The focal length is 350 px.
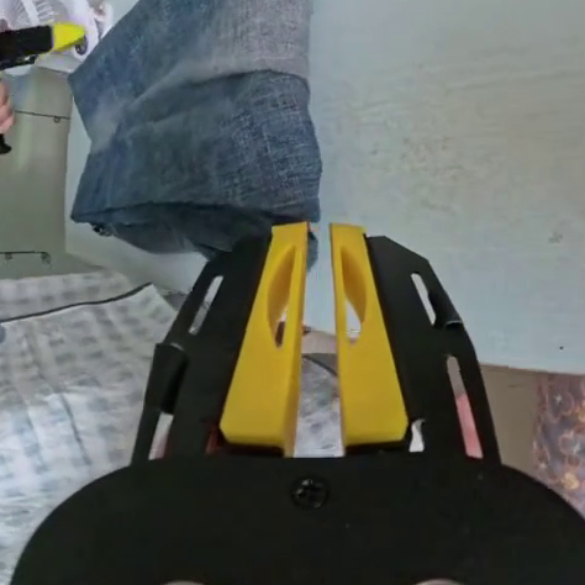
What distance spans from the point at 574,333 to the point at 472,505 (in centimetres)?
19.5

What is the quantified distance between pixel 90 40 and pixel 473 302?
81.2 centimetres

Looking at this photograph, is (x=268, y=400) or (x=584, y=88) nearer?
(x=268, y=400)

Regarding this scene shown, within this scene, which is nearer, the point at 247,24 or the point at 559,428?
the point at 247,24

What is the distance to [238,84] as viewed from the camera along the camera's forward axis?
0.798ft

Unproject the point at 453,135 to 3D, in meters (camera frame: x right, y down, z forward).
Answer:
(0.108, -0.101, 0.198)

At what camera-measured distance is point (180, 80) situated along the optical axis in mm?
280

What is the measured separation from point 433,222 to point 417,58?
0.395ft

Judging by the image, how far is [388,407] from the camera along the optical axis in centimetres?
6.7

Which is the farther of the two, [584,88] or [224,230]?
[224,230]

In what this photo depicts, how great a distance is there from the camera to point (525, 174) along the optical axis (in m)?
0.175

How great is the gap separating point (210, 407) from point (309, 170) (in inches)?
8.03

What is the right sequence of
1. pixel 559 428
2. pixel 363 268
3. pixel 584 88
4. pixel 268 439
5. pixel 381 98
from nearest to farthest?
pixel 268 439, pixel 363 268, pixel 584 88, pixel 381 98, pixel 559 428

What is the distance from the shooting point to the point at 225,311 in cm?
8.8

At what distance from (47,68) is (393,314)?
108.9 cm

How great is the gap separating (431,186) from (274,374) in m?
0.194

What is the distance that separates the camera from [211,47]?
0.247 m

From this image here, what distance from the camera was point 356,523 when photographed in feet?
0.155

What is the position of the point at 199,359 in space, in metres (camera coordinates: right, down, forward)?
(-0.021, 0.016, 0.078)

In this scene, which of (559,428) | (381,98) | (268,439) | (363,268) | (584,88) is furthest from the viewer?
(559,428)

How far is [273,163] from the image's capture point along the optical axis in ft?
0.783

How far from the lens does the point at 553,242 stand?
174 mm

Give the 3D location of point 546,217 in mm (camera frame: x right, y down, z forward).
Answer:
(155, -39, 173)
